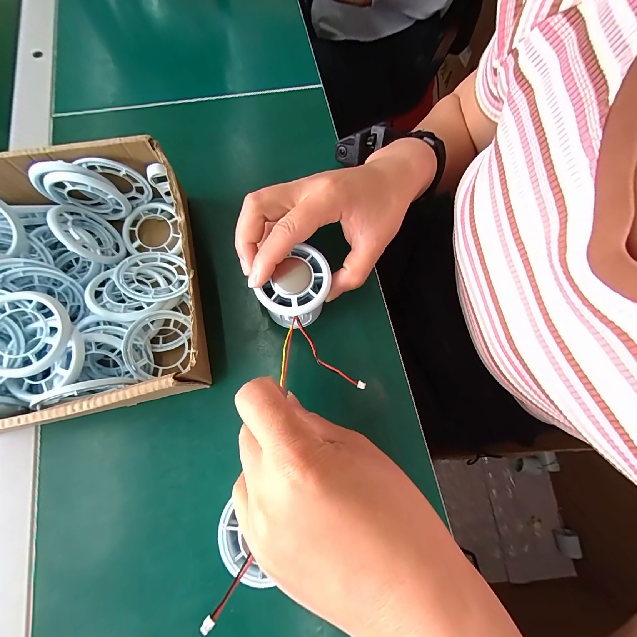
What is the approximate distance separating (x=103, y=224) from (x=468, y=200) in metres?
0.320

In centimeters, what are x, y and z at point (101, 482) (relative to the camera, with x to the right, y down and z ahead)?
(-16.5, 12.5, 22.6)

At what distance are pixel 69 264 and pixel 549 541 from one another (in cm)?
122.9

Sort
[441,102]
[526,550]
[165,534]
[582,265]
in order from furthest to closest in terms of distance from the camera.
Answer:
[526,550], [441,102], [165,534], [582,265]

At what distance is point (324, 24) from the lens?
58.8 centimetres

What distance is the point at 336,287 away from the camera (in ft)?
0.742

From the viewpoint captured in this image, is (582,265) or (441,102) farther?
(441,102)

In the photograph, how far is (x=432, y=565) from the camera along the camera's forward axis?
0.119 meters

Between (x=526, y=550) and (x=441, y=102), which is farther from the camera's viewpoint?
(x=526, y=550)

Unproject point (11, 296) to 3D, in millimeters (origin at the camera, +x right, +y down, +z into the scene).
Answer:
(-208, -15, 201)

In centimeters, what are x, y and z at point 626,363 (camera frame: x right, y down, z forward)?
(16.0, 2.4, 15.4)

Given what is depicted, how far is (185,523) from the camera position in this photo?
0.726ft

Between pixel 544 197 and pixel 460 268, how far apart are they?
85 mm

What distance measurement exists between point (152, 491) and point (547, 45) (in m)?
0.397

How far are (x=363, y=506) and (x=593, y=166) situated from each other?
0.681 ft

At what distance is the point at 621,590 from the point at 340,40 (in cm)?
127.0

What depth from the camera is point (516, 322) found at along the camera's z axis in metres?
0.212

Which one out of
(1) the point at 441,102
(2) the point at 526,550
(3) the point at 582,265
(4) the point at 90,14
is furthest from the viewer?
(2) the point at 526,550

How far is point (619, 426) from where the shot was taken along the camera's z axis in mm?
163

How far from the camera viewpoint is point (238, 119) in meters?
0.376

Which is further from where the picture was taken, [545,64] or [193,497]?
[193,497]

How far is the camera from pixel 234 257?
285mm

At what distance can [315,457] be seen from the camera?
124 millimetres
